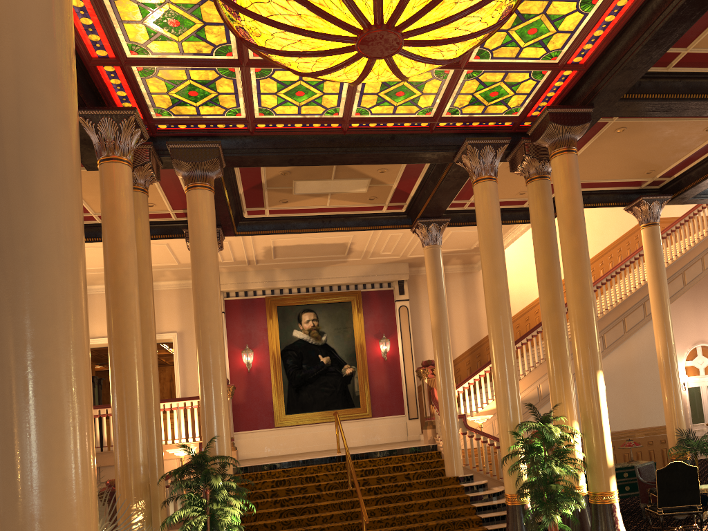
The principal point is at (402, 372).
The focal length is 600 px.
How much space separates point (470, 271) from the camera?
56.5 feet

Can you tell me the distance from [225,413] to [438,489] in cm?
463

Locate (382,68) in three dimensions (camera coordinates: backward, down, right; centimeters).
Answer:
(-614, -310, -23)

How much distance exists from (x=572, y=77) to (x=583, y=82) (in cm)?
17

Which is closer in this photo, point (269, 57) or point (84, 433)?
point (84, 433)

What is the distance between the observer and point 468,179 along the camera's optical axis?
10.6 metres

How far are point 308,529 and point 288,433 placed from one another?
608 cm

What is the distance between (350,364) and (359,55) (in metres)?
10.7

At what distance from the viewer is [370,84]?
733cm

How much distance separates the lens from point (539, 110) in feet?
27.6

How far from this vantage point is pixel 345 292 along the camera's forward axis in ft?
53.2

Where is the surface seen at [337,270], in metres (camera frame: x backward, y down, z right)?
(-15.87, -2.69, -1.72)

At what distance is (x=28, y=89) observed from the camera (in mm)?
2149

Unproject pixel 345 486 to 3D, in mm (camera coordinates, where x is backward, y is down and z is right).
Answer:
(-11125, 2106, -1007)

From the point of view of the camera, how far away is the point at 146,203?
7756 millimetres

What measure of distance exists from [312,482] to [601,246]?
1178 centimetres

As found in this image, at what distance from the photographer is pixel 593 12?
21.0 feet

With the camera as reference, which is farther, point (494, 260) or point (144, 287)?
point (494, 260)

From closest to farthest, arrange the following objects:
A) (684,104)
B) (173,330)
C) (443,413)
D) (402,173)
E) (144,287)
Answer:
(144,287) → (684,104) → (402,173) → (443,413) → (173,330)

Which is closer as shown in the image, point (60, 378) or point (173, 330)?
point (60, 378)

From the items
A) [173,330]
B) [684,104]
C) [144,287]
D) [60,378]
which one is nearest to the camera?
[60,378]

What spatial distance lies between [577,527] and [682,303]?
12.6 m

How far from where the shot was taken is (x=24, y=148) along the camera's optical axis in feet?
6.95
